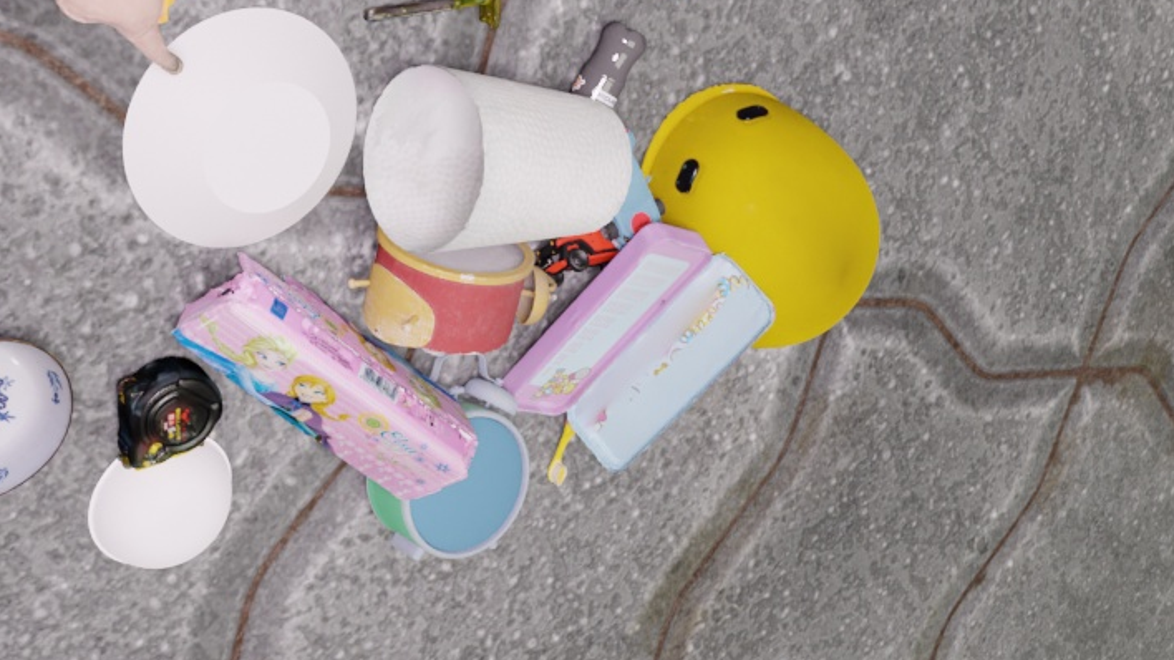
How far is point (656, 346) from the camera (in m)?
1.21
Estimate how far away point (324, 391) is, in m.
1.06
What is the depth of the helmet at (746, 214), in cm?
129.2
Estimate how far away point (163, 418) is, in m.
1.04
